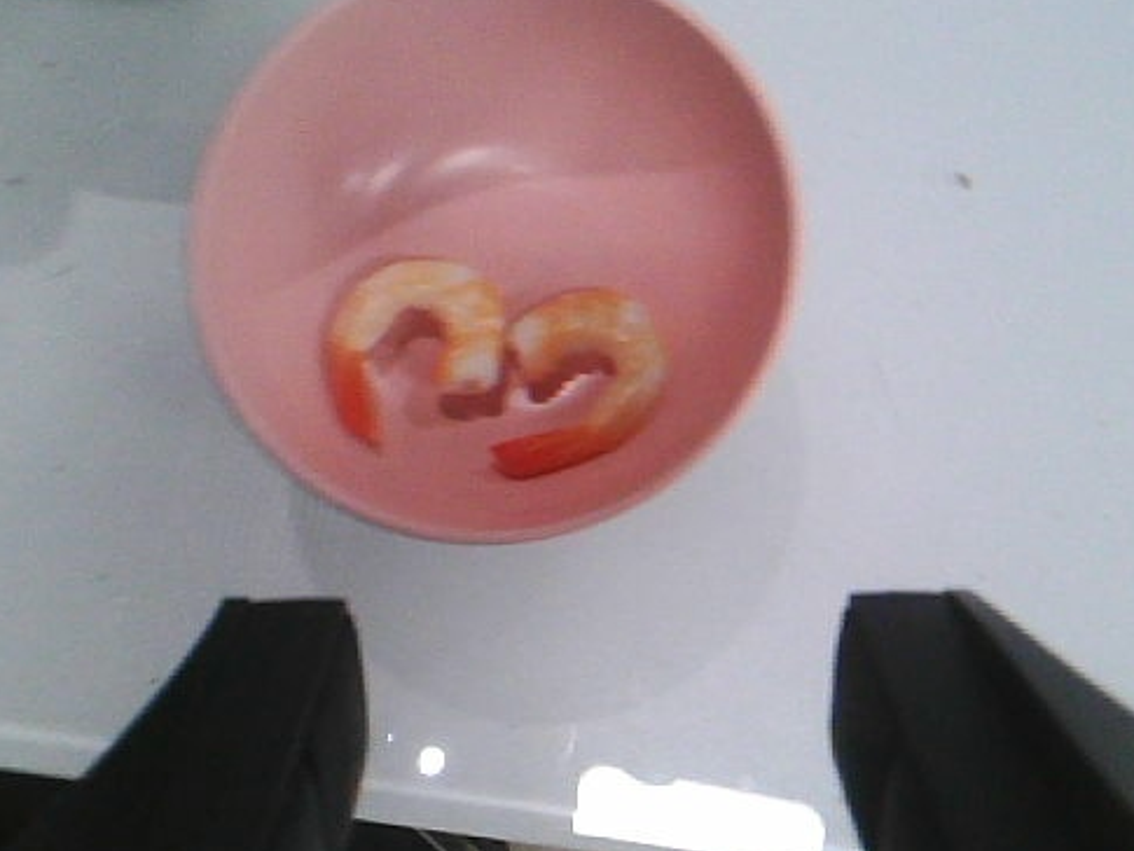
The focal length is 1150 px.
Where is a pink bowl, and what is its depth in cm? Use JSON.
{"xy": [520, 115], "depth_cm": 30.2}
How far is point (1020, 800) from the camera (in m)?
0.085
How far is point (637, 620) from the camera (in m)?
0.304
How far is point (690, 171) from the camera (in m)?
0.294
